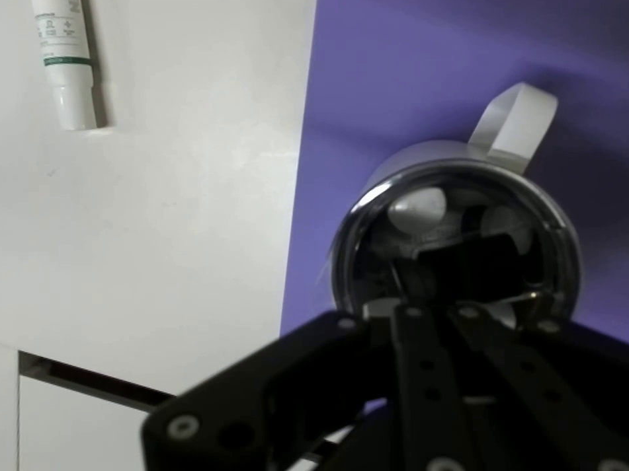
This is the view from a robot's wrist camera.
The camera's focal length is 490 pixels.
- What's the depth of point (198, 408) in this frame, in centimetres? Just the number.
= 9.1
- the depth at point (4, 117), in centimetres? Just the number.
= 29.9
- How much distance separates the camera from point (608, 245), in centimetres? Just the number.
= 25.0
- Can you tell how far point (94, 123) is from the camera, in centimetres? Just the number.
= 27.9
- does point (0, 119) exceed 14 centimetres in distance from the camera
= yep
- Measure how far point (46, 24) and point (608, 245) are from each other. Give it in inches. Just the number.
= 12.4
